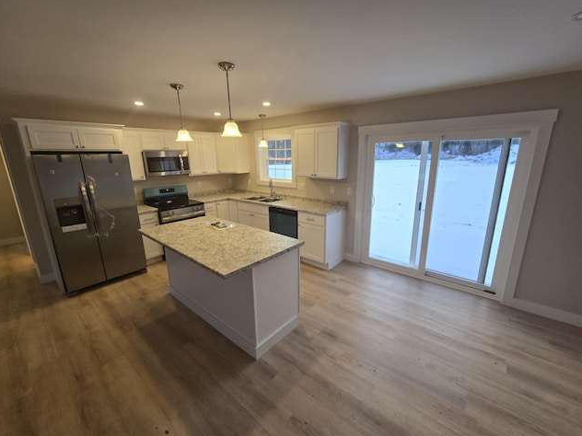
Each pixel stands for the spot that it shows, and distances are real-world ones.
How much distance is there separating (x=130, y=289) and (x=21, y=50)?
272 centimetres

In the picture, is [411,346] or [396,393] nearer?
[396,393]

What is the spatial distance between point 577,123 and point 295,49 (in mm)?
2704

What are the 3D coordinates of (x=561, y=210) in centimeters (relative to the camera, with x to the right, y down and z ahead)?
(271, -8, 241)

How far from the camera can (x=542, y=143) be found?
7.84 feet

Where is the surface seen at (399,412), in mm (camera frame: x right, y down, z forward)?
(750, 1350, 1666)

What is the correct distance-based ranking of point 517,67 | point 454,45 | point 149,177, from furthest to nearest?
1. point 149,177
2. point 517,67
3. point 454,45

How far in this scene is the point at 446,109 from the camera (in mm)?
2867

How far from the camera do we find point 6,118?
10.1 ft

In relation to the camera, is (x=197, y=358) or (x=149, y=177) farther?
(x=149, y=177)

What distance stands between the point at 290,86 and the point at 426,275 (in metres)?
3.10

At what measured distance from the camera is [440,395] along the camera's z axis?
1.78 meters

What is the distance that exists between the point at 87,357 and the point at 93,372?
23 centimetres

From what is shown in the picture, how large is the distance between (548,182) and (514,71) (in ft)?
3.81

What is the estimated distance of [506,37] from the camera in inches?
61.3

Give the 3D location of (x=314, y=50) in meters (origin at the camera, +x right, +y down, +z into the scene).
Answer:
(0.17, -1.22, 1.74)

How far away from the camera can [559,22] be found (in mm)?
1386

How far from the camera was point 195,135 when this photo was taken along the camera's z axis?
4566 millimetres

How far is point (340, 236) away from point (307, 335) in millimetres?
1874

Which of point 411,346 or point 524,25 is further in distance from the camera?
point 411,346

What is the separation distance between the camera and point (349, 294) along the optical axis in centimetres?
308

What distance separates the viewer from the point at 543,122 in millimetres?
2352

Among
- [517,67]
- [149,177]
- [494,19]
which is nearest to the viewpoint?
[494,19]
